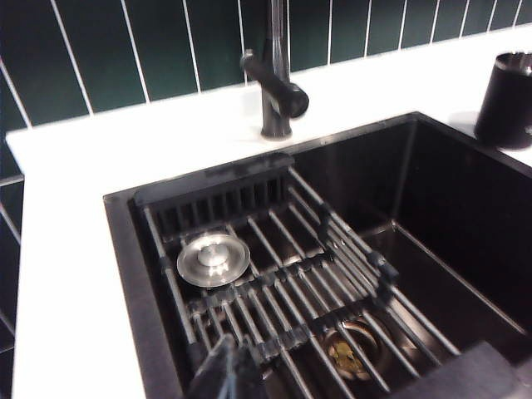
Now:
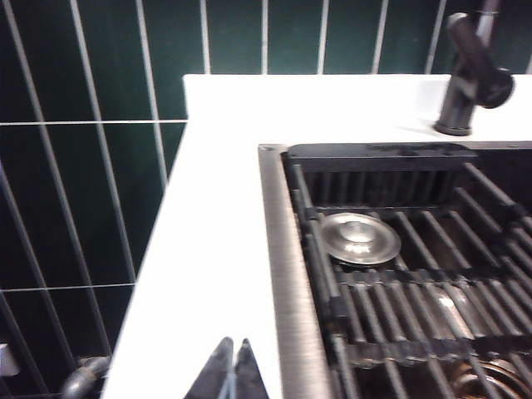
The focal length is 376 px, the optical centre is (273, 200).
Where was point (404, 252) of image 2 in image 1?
[255, 259]
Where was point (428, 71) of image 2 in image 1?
[246, 81]
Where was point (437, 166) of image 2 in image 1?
[267, 178]
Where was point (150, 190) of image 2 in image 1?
[5, 254]
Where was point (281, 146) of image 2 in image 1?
[126, 193]
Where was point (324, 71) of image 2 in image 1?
[151, 100]
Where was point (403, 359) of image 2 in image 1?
[263, 359]
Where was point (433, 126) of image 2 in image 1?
[260, 133]
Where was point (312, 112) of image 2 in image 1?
[152, 140]
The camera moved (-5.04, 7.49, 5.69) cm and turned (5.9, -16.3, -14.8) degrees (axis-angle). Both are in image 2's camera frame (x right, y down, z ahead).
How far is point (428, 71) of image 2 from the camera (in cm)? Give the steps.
Same point in image 1: (246, 81)
Lens distortion: small
Without the rotation = (246, 81) rotated by (-5.9, 16.3, 14.8) degrees = (379, 130)
Shift in y = 130 − 71 = 59 px
Pixels from centre = 130 − 200 = -70 px
Depth = (focal length × move down − pixels from centre × move ahead) / shift = (376 × 7.49 − (-70) × 5.69) / 59 = (2816.24 − (-398.3)) / 59 = 3214.54 / 59 = 54.5 cm
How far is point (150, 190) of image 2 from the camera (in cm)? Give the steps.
Same point in image 1: (5, 254)
Lens distortion: small
Without the rotation = (5, 254) rotated by (-5.9, 16.3, 14.8) degrees = (131, 234)
Shift in y = 234 − 190 = 44 px
Pixels from centre = 234 − 200 = 34 px
Depth = (focal length × move down − pixels from centre × move ahead) / shift = (376 × 7.49 − 34 × 5.69) / 44 = (2816.24 − 193.46) / 44 = 2622.78 / 44 = 59.6 cm
